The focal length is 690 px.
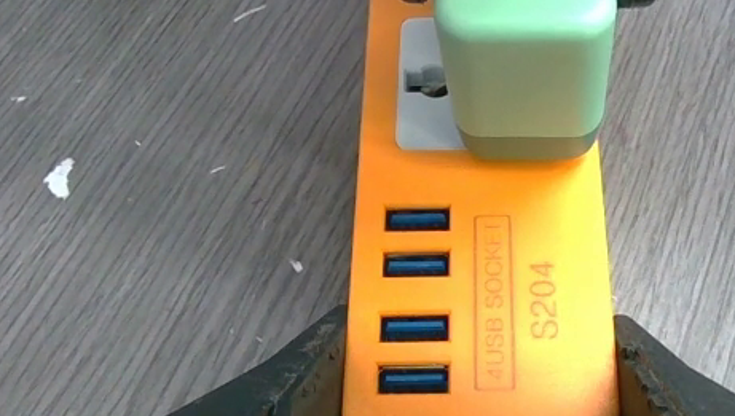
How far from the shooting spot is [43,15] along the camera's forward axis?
8.09 inches

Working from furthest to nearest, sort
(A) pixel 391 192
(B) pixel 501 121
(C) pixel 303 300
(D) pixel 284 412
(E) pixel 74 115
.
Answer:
1. (E) pixel 74 115
2. (C) pixel 303 300
3. (A) pixel 391 192
4. (B) pixel 501 121
5. (D) pixel 284 412

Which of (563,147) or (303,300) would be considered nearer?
(563,147)

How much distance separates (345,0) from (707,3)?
103mm

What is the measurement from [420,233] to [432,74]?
35mm

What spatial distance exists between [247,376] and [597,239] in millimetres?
66

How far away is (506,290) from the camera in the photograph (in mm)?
123

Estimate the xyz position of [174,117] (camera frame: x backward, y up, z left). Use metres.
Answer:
(-0.187, 0.023, 0.047)

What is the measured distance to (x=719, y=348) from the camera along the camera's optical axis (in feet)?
0.474

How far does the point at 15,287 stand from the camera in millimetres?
170

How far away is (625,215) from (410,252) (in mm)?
63

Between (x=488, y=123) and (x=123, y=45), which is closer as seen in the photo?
(x=488, y=123)

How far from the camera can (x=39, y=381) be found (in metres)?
0.160

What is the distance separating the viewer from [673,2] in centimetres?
18.9

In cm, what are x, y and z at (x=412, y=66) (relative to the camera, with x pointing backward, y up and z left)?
(-14.6, 3.0, -1.0)

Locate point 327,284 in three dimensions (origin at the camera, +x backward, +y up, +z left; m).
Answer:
(-0.162, -0.018, 0.008)

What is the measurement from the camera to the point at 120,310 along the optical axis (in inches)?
6.49

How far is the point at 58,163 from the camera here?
0.184 meters

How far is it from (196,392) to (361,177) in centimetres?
6.0

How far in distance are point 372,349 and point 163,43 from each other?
115mm

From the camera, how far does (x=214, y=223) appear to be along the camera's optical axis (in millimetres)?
172

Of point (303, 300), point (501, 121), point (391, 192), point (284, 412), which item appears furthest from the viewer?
point (303, 300)
